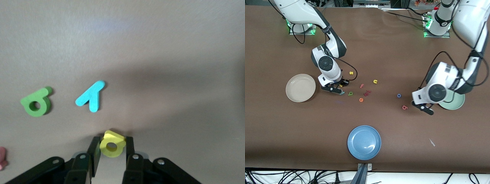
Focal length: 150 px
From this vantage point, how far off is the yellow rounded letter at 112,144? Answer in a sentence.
It's 6.5 inches away.
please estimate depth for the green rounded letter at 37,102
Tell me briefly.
Depth: 6.2 inches.
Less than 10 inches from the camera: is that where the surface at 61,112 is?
Yes
